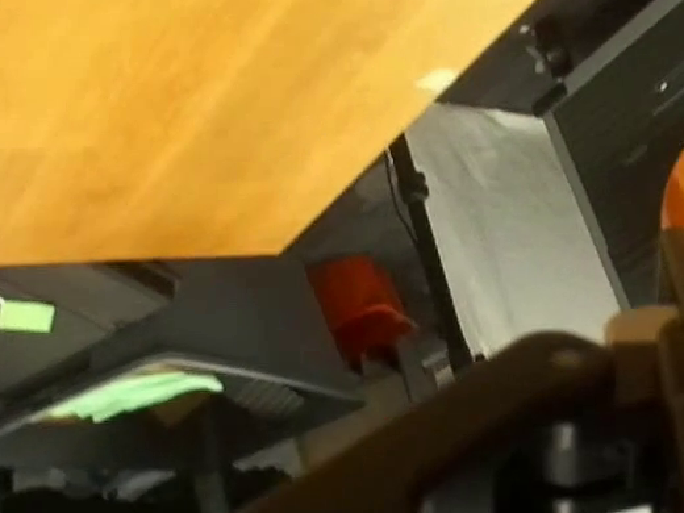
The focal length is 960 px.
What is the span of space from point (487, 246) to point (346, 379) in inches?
39.85

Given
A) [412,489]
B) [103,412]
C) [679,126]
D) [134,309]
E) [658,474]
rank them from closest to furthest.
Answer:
[412,489] < [658,474] < [679,126] < [134,309] < [103,412]

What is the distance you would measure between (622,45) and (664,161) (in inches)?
11.01

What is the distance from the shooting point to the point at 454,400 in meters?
0.112

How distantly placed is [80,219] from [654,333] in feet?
1.946

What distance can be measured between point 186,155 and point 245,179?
0.060 meters

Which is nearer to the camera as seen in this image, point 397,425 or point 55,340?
point 397,425

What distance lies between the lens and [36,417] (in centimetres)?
198.3

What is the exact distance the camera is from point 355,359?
127.05 inches

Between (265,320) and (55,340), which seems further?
(265,320)

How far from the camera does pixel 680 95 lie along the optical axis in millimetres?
1653

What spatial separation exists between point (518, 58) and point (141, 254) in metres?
1.349

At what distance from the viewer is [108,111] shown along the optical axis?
0.577 m

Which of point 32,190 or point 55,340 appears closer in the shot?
point 32,190

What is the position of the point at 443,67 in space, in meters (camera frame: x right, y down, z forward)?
(0.065, -0.121, 0.614)

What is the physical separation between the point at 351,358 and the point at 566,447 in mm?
3118

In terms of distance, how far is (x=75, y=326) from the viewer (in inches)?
72.57

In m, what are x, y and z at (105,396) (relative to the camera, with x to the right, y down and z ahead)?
(-0.447, 0.269, 2.049)

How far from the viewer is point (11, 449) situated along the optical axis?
86.76 inches

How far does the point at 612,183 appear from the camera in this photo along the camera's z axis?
1.800 metres

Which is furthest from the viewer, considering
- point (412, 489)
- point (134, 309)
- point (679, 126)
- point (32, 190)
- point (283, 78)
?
point (134, 309)

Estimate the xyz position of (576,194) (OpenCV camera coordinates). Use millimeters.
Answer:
(475, -125, 1918)

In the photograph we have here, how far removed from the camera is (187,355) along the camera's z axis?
202.9cm
